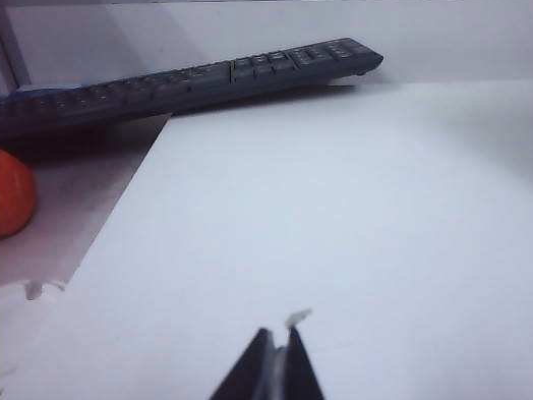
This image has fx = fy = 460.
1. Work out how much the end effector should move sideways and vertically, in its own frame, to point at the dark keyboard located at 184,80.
Left 132 mm; down 73 mm.
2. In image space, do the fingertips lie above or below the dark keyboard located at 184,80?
Below.
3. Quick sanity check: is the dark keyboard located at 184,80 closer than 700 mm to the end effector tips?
Yes.
